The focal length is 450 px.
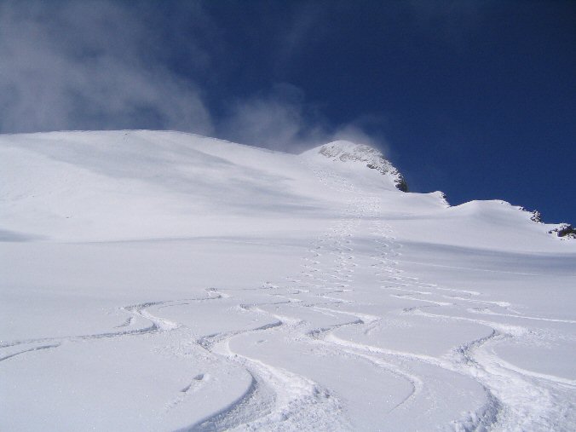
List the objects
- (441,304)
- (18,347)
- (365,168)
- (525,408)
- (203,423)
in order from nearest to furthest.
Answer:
(203,423) → (525,408) → (18,347) → (441,304) → (365,168)

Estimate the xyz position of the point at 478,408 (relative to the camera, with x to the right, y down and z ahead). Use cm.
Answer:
(117, 118, 276)

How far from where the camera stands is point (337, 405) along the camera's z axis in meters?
2.73

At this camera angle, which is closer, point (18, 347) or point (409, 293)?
point (18, 347)

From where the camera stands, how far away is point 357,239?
19.2 meters

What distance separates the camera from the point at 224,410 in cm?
252

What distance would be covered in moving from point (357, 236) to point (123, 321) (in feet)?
52.2

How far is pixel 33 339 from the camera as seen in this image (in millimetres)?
3746

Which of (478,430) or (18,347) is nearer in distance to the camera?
(478,430)

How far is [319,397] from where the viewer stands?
282cm

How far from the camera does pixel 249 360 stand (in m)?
3.54

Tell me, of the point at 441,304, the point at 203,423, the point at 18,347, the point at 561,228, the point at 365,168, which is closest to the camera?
the point at 203,423

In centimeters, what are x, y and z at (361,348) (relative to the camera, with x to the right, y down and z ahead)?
(67, 121, 409)

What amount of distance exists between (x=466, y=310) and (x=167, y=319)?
14.3ft

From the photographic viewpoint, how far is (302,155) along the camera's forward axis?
72.0 m

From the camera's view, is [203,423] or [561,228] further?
[561,228]

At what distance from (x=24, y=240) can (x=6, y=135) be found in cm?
3628

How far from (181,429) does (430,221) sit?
24.9 m

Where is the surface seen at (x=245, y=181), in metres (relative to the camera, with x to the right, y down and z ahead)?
(-3.81, -3.08, 40.69)

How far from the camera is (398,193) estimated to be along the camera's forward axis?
1821 inches

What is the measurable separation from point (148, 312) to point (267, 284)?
3.67 metres

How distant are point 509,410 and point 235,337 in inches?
93.6

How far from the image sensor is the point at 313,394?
9.39ft
